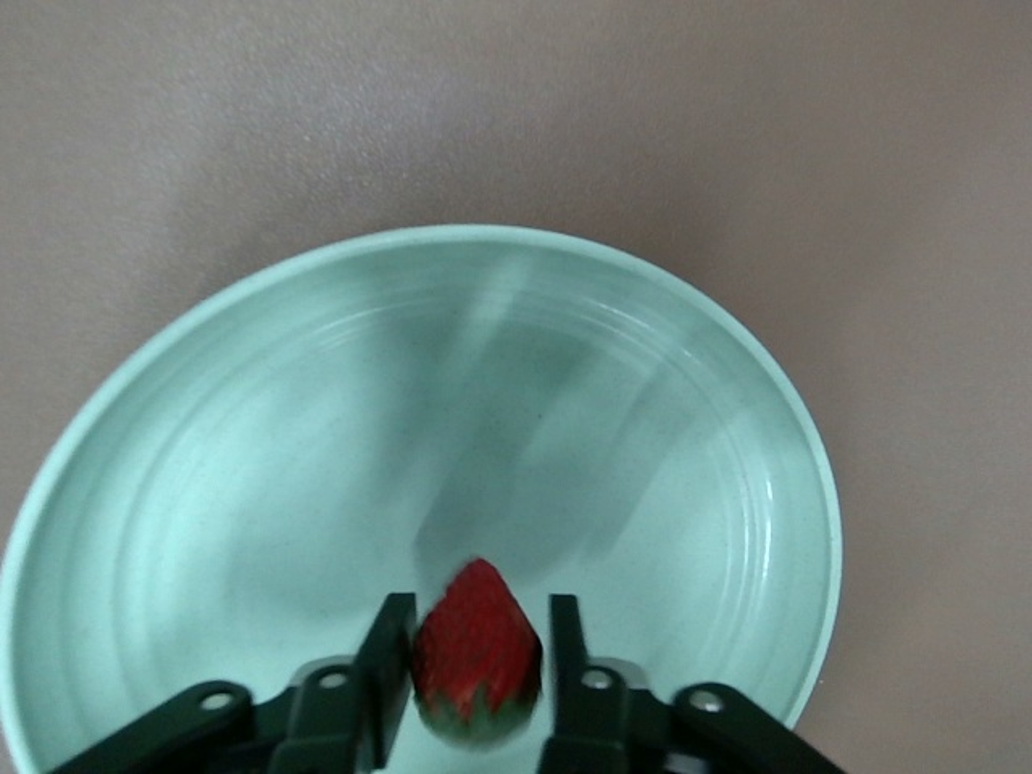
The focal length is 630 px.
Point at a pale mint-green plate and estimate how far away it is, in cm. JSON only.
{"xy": [486, 371], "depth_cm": 15.6}
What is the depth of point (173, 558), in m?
0.148
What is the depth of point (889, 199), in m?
0.173
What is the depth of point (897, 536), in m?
0.204
